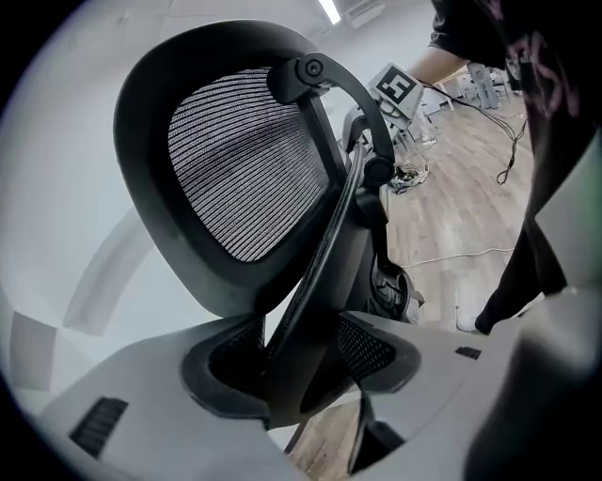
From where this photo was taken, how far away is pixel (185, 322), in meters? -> It's 0.549 m away.
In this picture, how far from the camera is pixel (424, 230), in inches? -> Pixel (424, 230) sits about 39.5 in away.
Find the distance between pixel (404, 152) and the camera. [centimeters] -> I'd estimate 188.2 cm.
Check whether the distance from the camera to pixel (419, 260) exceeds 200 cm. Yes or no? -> no
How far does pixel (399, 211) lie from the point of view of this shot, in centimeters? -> 133.1 cm, roughly.
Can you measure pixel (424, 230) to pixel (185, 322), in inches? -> Straight line: 70.7 in.
